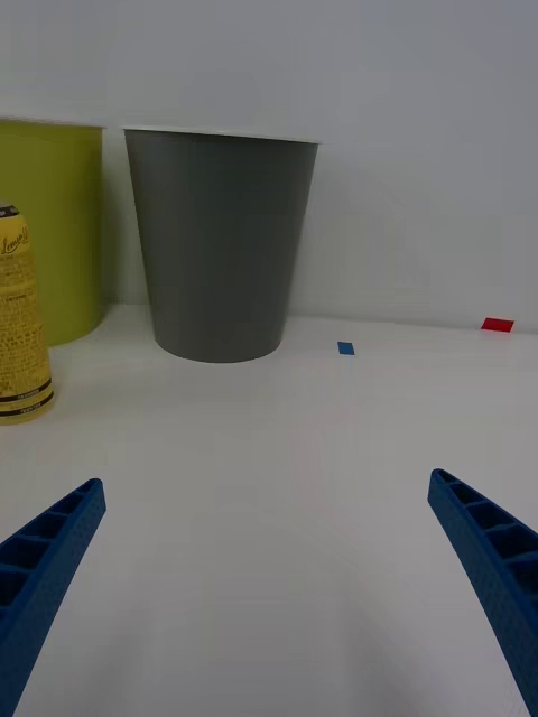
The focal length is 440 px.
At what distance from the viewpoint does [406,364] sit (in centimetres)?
51.8

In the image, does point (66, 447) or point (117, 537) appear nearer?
point (117, 537)

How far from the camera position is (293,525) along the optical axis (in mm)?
286

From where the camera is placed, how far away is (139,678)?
0.649 feet

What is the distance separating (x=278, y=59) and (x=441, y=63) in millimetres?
186

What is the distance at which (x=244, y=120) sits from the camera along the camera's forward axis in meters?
0.528

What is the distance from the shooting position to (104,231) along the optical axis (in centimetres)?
59.4

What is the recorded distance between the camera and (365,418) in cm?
40.8

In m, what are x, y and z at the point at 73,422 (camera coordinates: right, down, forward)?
(-0.163, 0.053, 0.367)

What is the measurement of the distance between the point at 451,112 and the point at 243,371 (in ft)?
1.303

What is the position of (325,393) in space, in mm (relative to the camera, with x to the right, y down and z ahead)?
(58, 35, 443)

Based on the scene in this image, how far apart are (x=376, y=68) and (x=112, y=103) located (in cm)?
31.2

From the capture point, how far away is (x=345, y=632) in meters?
0.224

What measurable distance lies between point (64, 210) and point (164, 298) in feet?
0.430

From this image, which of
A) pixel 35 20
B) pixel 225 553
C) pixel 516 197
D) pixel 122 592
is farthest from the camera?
pixel 516 197

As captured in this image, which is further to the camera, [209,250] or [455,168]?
[455,168]

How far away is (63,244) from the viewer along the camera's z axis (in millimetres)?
455

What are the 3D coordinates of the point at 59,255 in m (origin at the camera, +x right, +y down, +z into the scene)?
(-0.217, -0.109, 0.458)

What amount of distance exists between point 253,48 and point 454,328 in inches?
17.62

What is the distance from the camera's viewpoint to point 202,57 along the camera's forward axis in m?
0.497

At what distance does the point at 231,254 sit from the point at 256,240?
0.028m

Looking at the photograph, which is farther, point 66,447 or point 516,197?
point 516,197

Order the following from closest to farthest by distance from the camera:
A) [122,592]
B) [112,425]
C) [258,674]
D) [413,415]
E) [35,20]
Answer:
[258,674], [122,592], [112,425], [413,415], [35,20]
